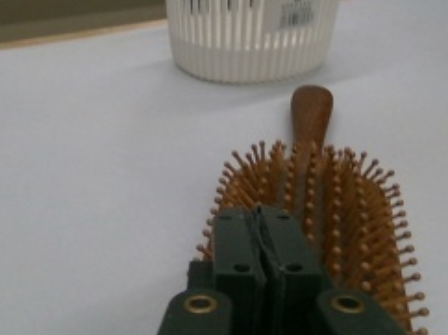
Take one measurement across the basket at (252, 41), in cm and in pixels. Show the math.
Physical span: about 13.8 cm
Edges: (171, 38), (330, 38)
Span in pixels = 330 - 171 = 159 px
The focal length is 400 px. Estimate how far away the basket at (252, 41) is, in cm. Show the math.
Depth = focal length * physical span / span in pixels = 400 * 13.8 / 159 = 34.7 cm
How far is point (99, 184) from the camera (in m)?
0.241
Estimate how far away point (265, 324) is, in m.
0.081
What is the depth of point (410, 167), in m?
0.252
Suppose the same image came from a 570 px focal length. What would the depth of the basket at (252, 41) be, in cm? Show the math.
Depth = focal length * physical span / span in pixels = 570 * 13.8 / 159 = 49.5 cm
